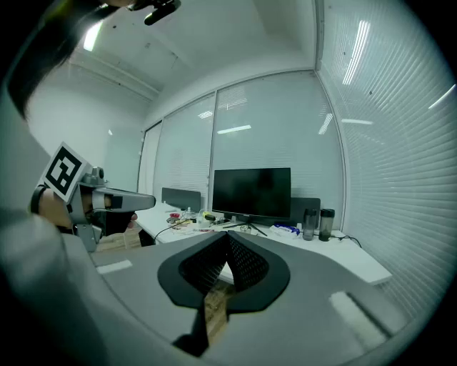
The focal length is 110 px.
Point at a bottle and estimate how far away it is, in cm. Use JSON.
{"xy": [310, 215], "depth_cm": 53.6}
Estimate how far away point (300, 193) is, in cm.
74.8
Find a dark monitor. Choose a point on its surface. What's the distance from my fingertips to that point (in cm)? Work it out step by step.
Where the fingertips would meet: pixel (222, 229), depth ≈ 10.7 cm
Dark monitor: pixel (248, 192), depth ≈ 78.7 cm
Ahead = object depth − fingertip depth = 78.7 − 10.7 = 68.0 cm
Right of the fingertips ≈ 15.2 cm
Down from the fingertips ≈ 5.1 cm
Straight-line distance = √(ahead² + right² + down²) = √(68.0² + 15.2² + 5.1²) = 69.9 cm
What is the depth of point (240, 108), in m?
1.04
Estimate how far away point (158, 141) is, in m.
1.71
